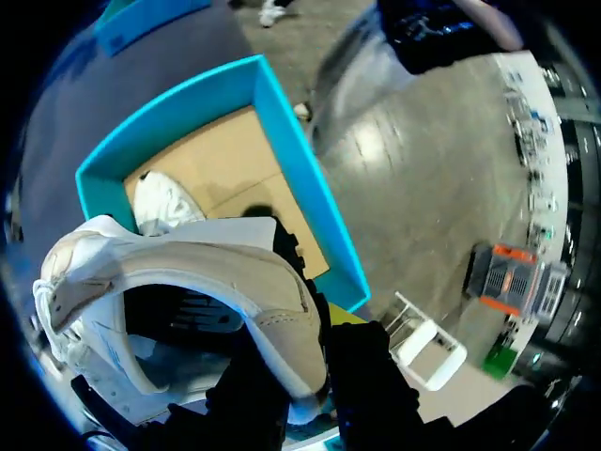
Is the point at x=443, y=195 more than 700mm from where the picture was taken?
yep
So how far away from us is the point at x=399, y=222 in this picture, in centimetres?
about 146.6cm
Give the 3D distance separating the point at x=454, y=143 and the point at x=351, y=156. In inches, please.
about 58.0in
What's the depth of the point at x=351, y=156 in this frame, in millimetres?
about 1235mm
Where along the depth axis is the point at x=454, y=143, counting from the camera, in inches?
about 64.5in
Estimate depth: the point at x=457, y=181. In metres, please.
about 1.717m
